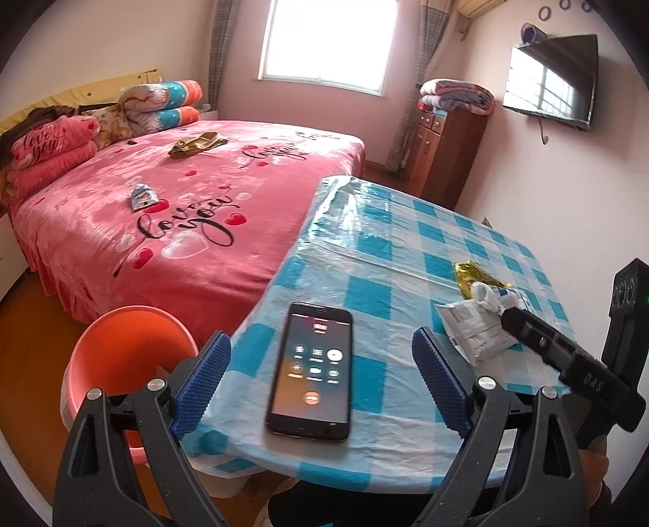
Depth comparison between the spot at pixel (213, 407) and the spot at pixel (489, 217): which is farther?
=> The spot at pixel (489, 217)
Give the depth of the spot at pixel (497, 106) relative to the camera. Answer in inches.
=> 41.7 in
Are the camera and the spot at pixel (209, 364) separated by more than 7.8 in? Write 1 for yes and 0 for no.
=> 0
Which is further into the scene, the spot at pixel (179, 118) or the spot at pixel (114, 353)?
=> The spot at pixel (179, 118)
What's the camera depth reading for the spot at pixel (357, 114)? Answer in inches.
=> 92.5 in
